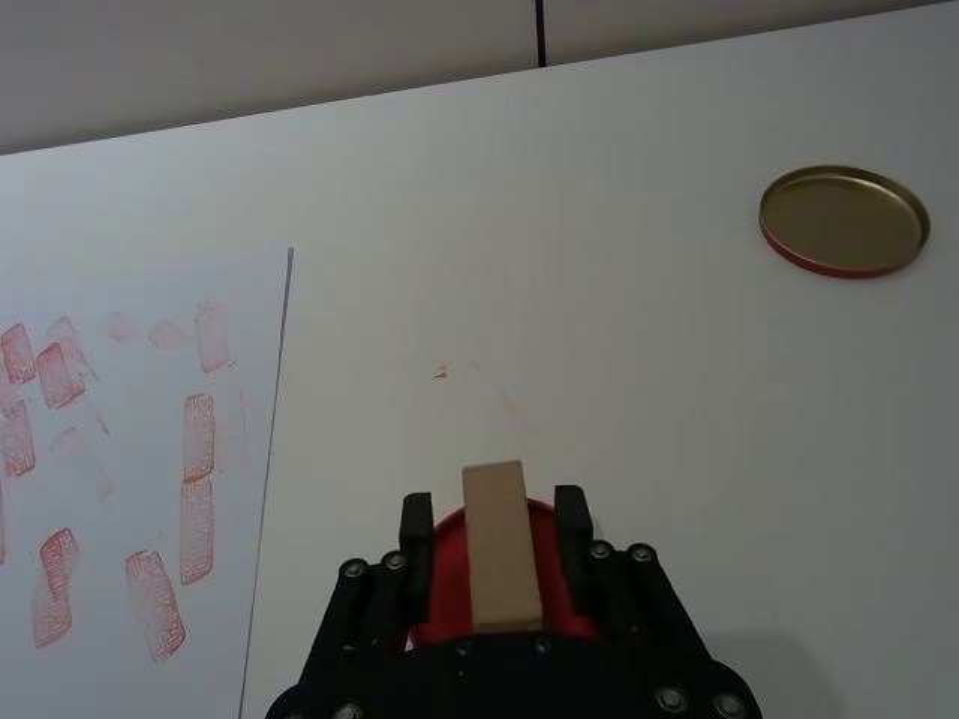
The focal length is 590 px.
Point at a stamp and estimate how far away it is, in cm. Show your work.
Position in the image: (502, 562)
Opposite edges: (468, 549), (532, 545)
Span in pixels = √((532 - 468)² + (549 - 545)²) = 64 px
Real span ≈ 1.7 cm
Distance from the camera = focal length · real span / span in pixels = 590 · 1.7 / 64 = 15.7 cm
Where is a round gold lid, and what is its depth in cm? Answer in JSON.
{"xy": [842, 220], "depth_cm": 25.9}
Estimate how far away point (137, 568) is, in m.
0.22
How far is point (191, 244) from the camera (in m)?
0.30
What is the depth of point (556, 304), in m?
0.26
